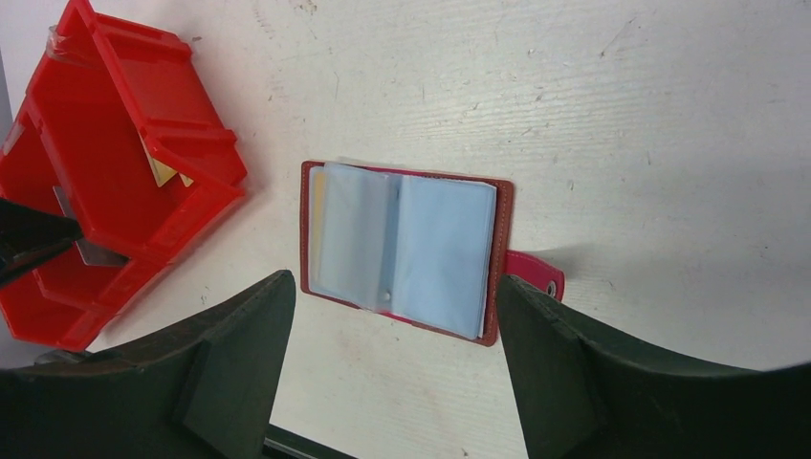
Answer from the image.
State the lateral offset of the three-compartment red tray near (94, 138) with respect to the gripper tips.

0.272 m left

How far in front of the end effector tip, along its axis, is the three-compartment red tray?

0.217 m

